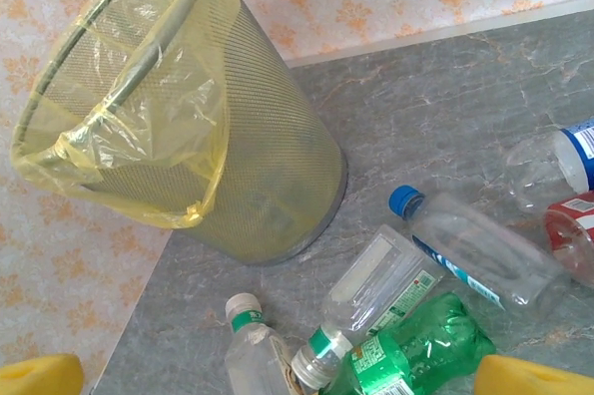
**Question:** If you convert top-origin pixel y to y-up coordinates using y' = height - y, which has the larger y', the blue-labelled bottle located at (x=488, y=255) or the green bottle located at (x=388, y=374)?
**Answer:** the blue-labelled bottle

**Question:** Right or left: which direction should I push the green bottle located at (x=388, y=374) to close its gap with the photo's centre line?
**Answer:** left

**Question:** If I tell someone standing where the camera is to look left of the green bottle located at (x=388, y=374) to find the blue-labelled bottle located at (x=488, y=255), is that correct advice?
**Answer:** no

